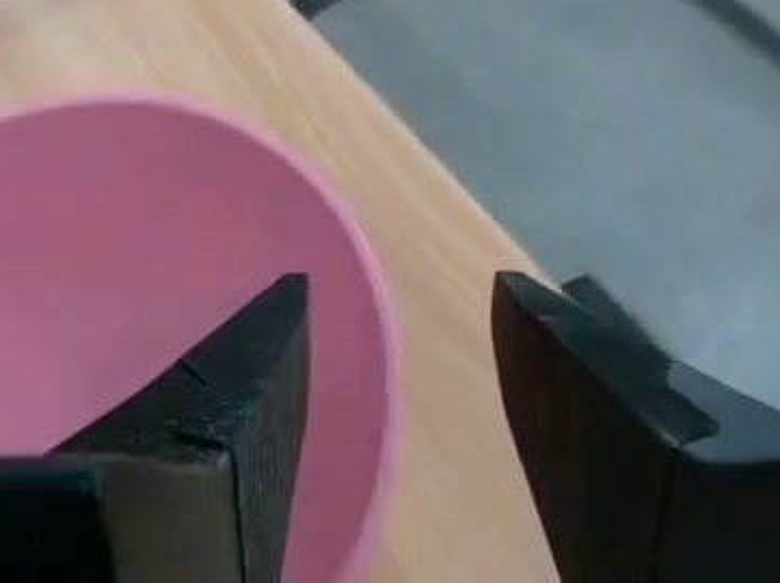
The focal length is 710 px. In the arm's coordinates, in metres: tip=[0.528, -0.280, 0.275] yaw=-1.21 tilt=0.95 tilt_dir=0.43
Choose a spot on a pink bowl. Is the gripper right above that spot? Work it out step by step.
Pink bowl: at (44, 260)
Spot straight below the gripper: (427, 472)
Gap right in the image ~ -0.112 m
Gap up in the image ~ 0.057 m
Image right, in the arm's axes = (cos(yaw), sin(yaw)) = (cos(-1.21), sin(-1.21)) = (0.353, -0.936)
Image up, in the arm's axes = (-sin(yaw), cos(yaw)) = (0.936, 0.353)
Move = gap right * image right + gap up * image up = -0.112 * (0.353, -0.936) + 0.057 * (0.936, 0.353) = (0.014, 0.125) m
Goal = tip + move = (0.528, -0.280) + (0.014, 0.125) = (0.542, -0.155) m
Length of the move = sqrt(0.014**2 + 0.125**2) = 0.126 m
Lined up (within 0.02 m)? 0.126 >= 0.02, so no
